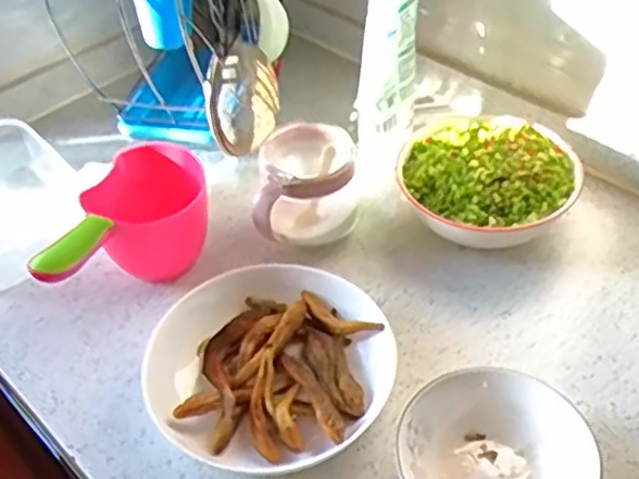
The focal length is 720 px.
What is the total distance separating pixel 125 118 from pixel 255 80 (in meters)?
0.191

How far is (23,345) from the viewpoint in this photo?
64.4 centimetres

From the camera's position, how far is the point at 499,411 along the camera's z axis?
0.542 meters

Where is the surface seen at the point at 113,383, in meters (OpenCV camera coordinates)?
(-0.176, 0.124, 0.620)

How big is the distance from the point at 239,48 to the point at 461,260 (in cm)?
31.0

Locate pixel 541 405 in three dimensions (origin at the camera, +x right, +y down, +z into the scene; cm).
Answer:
(16.6, 12.4, 53.4)

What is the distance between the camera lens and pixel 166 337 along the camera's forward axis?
0.604 m

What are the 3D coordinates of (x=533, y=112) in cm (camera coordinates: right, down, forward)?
(23.6, -14.1, 79.7)

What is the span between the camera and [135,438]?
22.63 inches

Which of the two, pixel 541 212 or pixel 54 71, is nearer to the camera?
pixel 541 212

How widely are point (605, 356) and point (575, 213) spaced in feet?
0.572

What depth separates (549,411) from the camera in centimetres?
53.2

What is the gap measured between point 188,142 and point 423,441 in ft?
1.457

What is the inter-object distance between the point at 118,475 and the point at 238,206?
0.318m

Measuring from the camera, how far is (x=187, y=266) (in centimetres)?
70.4

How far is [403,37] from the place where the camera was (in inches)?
28.54

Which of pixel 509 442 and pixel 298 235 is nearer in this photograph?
pixel 509 442

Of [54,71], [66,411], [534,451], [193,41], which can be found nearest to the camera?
[534,451]

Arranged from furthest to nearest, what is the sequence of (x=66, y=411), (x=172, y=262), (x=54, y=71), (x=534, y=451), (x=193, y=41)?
(x=54, y=71) → (x=193, y=41) → (x=172, y=262) → (x=66, y=411) → (x=534, y=451)

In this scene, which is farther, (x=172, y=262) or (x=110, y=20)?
(x=110, y=20)

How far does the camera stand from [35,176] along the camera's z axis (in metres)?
0.828

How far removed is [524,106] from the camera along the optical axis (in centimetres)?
80.3

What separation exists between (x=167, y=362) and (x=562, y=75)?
600mm
